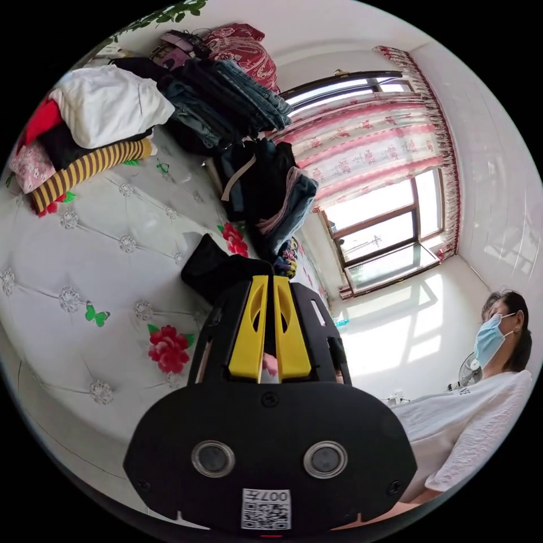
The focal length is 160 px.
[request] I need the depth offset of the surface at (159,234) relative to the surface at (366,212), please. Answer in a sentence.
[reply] Depth difference is -192 centimetres.
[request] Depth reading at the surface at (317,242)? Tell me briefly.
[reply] Maybe 219 centimetres.
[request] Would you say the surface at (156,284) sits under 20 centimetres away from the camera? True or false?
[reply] false
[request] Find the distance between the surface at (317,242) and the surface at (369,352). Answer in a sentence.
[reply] I'd say 176 centimetres.
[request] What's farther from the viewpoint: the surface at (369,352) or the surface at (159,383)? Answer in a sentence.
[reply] That's the surface at (369,352).
